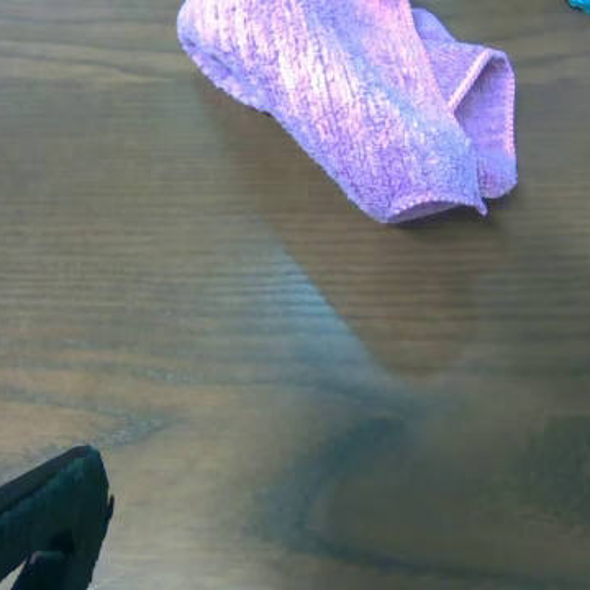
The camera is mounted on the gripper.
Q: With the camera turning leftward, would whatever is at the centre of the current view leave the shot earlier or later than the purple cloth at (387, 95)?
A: Later.
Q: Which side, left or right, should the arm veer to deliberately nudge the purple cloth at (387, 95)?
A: Right.
